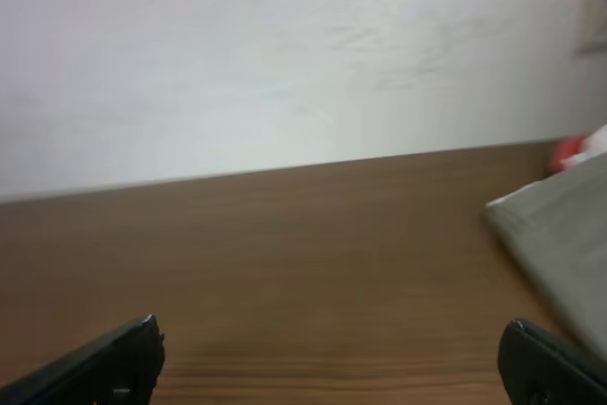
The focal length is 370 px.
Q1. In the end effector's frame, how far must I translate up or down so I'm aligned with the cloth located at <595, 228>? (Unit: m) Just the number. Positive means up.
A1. -0.093

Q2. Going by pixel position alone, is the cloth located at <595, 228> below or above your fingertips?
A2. above

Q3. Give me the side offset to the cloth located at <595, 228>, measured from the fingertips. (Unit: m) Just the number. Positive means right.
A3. +0.245

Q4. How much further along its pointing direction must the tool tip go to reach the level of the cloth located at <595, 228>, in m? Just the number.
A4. 0.226

